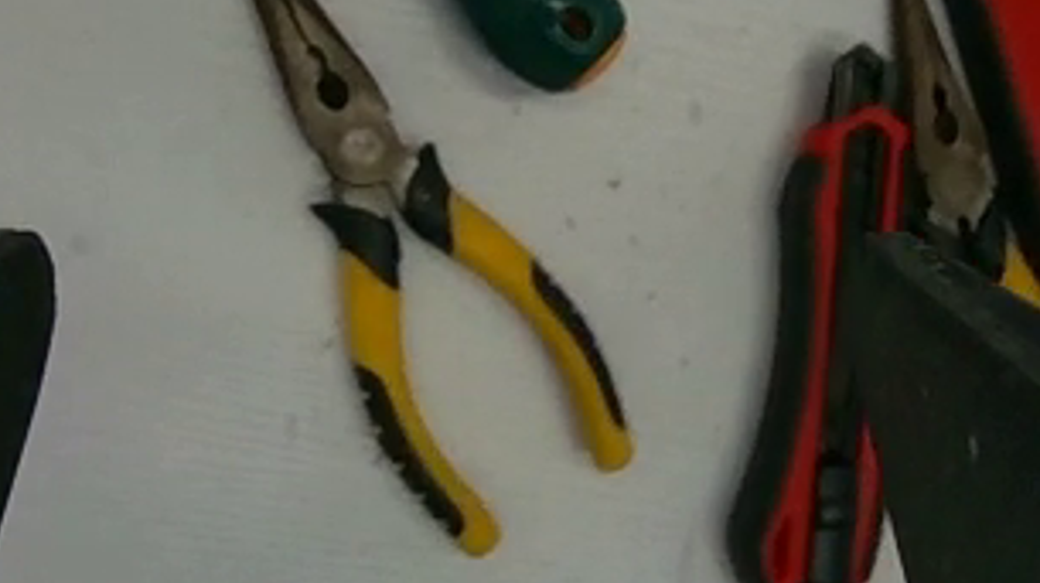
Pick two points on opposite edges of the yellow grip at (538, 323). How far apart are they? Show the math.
Actual size ≈ 8.9 cm
Edges: (417, 166), (632, 444)
Size in pixels = √((632 − 417)² + (444 − 166)²) = 351 px
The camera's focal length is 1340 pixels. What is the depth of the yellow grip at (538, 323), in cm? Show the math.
Depth = focal length × actual size ÷ size in pixels = 1340 × 8.9 ÷ 351 = 34.0 cm
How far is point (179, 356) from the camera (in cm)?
32.1
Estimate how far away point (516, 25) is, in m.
0.31
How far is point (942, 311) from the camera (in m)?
0.12
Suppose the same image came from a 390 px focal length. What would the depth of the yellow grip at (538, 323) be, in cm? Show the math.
Depth = focal length × actual size ÷ size in pixels = 390 × 8.9 ÷ 351 = 9.9 cm
